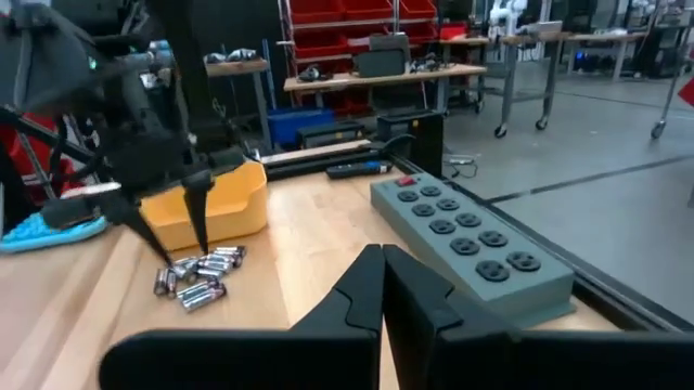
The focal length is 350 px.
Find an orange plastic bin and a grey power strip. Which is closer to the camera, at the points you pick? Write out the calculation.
Orange plastic bin: at (236, 198), depth ~ 64.1 cm
Grey power strip: at (495, 264), depth ~ 36.8 cm
Depths: 36.8 < 64.1
Closer: grey power strip
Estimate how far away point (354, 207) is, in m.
0.609
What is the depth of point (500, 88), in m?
3.967
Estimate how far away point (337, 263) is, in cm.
46.6
